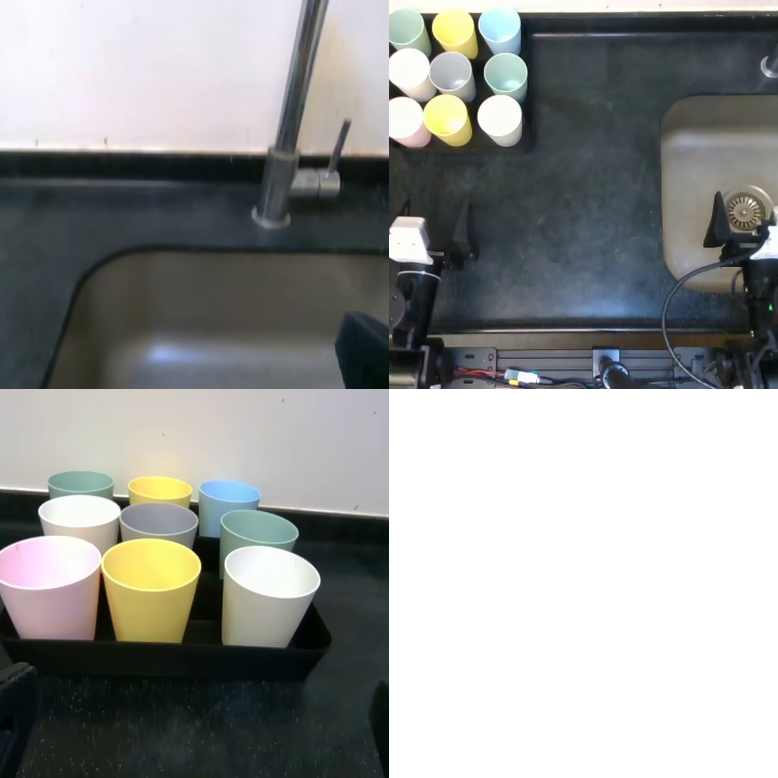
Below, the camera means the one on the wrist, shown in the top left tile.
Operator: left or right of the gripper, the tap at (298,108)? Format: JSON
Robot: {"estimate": "right"}
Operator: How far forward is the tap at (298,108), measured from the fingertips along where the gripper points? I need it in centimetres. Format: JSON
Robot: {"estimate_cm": 31.7}
